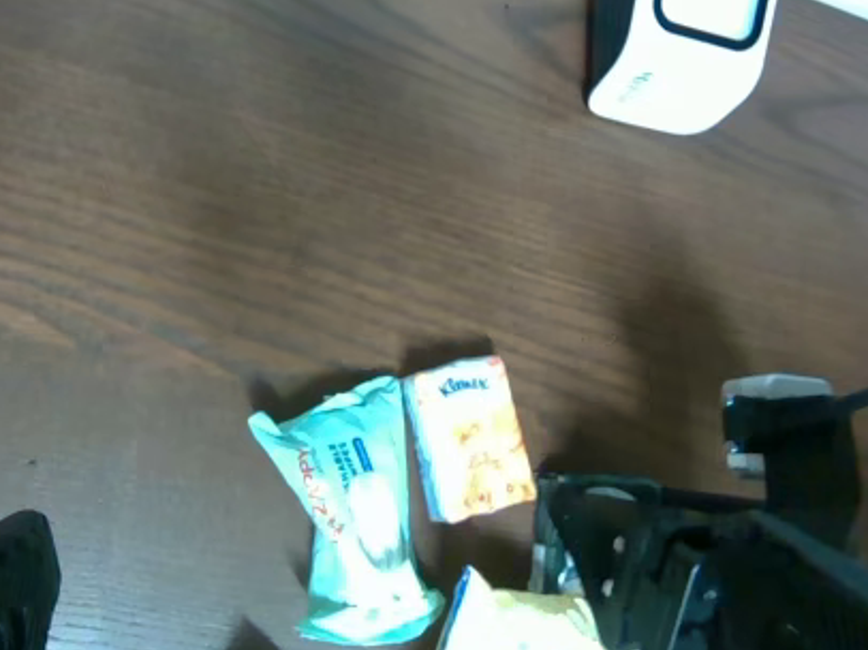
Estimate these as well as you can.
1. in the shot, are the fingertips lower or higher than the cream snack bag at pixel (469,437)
lower
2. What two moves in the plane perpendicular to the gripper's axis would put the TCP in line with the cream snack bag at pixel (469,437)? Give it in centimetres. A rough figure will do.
right: 4 centimetres, down: 13 centimetres
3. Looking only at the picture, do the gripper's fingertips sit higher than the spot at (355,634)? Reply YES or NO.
YES
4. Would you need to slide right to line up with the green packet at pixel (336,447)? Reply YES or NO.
NO
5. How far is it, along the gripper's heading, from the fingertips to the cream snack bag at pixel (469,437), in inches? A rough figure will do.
8 inches
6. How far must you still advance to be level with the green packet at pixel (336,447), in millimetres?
185 millimetres
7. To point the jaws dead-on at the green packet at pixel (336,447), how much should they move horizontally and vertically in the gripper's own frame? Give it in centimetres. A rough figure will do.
left: 2 centimetres, down: 12 centimetres
